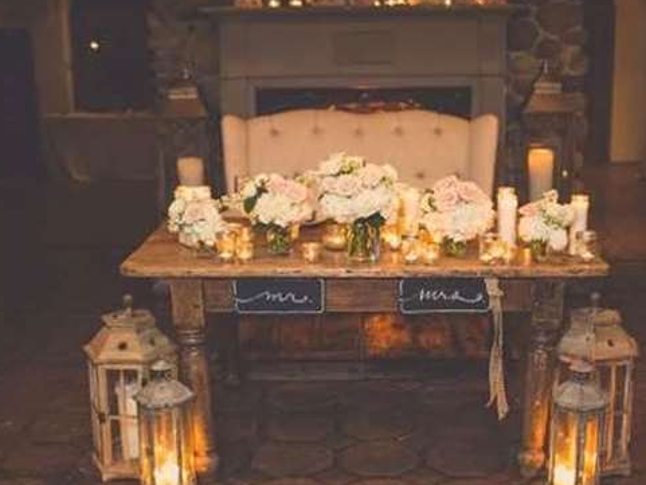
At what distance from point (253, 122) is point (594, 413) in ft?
10.9

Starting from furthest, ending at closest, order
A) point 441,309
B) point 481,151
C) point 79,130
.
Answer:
point 79,130 > point 481,151 > point 441,309

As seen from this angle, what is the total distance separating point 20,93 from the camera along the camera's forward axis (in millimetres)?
13028

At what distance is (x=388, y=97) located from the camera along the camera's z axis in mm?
7986

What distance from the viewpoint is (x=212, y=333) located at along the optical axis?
492 centimetres

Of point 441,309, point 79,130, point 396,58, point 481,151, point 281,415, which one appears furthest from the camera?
point 79,130

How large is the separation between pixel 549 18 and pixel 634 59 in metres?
6.26

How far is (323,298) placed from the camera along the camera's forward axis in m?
3.66

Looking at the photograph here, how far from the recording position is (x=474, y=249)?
387cm

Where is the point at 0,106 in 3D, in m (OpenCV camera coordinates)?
(-4.07, -1.72, 12.93)

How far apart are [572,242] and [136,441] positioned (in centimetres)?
180

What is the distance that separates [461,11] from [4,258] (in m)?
3.99

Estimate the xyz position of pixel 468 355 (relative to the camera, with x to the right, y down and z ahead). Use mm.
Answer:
(746, 580, 5156)

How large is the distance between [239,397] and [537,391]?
5.19 feet

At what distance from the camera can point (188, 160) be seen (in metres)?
5.95

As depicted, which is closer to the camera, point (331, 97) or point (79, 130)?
point (331, 97)

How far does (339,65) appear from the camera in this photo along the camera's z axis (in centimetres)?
769

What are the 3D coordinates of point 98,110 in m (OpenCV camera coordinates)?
(-3.05, -1.79, 13.86)

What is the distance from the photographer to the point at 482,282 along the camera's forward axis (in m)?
3.61

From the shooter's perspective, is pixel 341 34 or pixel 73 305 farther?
pixel 341 34

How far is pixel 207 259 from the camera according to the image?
3.72 m

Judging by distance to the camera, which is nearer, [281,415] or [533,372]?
[533,372]

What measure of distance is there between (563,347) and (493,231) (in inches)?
27.0
